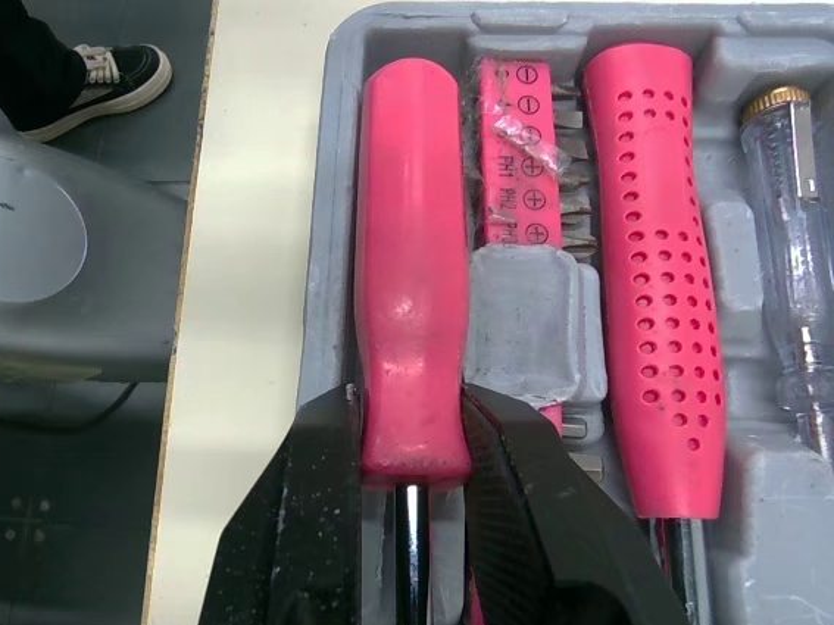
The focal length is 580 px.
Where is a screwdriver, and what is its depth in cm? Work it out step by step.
Location: (411, 337)
Opposite edges: (363, 383), (460, 381)
Apparent span = √((460 − 363)² + (383 − 381)²) = 97 px
Real span ≈ 1.6 cm
Depth = focal length × real span ÷ apparent span = 580 × 1.6 ÷ 97 = 9.6 cm
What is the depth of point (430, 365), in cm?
9.3
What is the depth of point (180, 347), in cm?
13.4
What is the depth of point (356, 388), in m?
0.107
